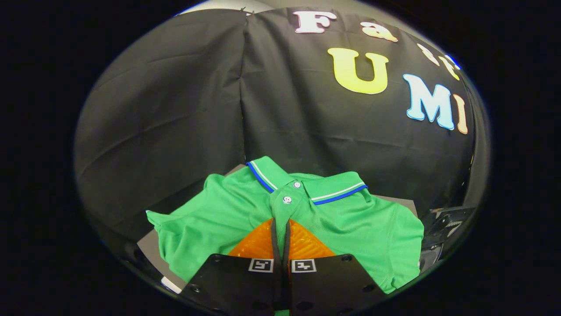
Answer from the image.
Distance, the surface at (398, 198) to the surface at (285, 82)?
100.3 cm
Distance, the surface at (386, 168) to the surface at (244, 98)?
85.3 cm
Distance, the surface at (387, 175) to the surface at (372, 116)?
37.7 cm
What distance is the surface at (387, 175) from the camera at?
63.3 cm
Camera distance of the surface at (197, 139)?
49.5 cm
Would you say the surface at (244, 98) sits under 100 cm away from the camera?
Yes
